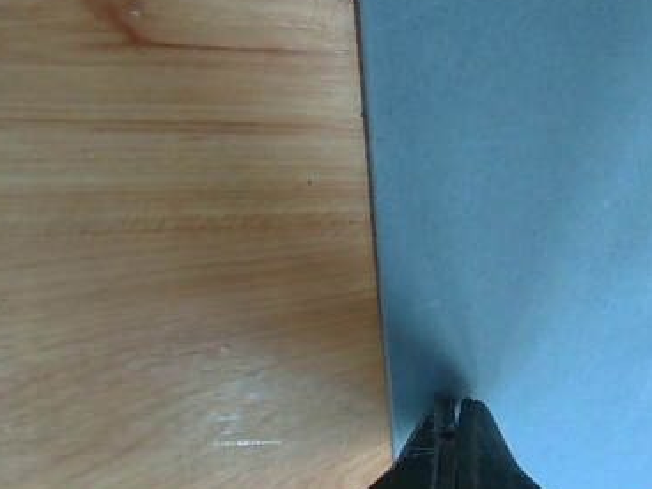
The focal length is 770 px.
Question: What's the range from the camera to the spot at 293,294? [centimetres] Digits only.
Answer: 11.7

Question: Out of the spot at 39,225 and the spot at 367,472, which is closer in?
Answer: spot at 39,225

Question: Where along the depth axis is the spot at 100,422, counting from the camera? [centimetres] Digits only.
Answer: 12.2

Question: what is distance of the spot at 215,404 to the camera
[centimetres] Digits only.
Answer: 12.7

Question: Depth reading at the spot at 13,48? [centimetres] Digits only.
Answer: 8.6

